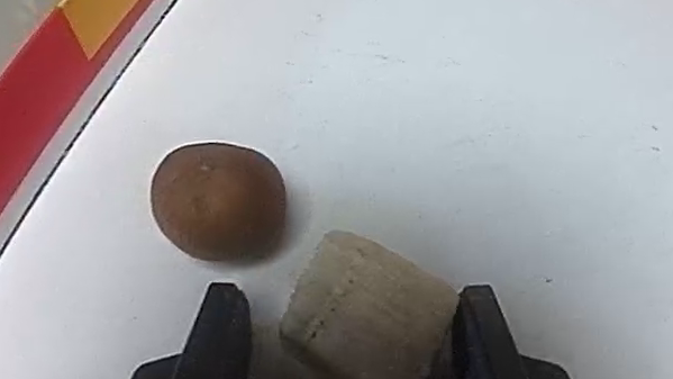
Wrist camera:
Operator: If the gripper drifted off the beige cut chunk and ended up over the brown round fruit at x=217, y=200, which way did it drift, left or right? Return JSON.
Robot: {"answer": "left"}
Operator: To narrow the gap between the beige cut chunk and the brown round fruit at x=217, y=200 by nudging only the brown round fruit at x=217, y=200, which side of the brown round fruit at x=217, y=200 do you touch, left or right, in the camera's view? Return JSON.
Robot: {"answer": "left"}
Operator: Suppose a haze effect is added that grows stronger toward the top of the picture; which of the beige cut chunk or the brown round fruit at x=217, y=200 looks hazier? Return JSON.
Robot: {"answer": "the brown round fruit"}
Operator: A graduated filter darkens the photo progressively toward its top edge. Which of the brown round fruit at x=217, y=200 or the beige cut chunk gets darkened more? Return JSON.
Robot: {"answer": "the brown round fruit"}
